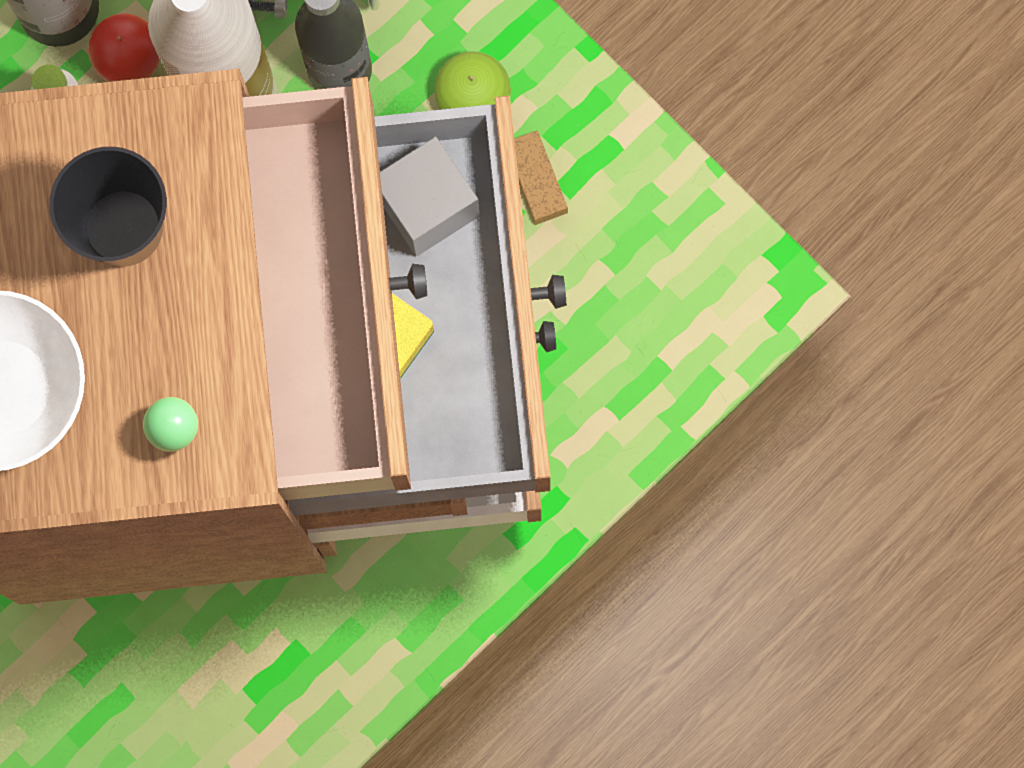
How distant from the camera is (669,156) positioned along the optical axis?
2.669m

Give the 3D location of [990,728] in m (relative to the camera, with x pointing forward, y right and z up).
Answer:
(3.305, 0.543, -0.391)

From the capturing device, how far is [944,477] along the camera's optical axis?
335.4cm

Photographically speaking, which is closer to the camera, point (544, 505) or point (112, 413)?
point (112, 413)

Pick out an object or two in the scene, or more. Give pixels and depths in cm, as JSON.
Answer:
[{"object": "box", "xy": [538, 179], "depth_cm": 264.2}, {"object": "cup", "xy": [109, 206], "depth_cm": 217.1}]

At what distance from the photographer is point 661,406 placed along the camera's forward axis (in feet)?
8.627

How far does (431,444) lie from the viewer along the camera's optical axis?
2.329 m

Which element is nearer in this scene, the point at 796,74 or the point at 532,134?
the point at 532,134

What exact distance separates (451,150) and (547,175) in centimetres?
28.5

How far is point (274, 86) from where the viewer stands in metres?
2.658

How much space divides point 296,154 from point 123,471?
301 millimetres

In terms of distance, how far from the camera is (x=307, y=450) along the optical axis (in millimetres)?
2234

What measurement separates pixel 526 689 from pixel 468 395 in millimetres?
1040

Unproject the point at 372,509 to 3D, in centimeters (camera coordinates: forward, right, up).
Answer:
(235.0, -11.3, -10.1)

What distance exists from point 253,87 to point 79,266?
1.427ft

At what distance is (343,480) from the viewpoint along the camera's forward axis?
216.5cm

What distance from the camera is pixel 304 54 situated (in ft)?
8.445
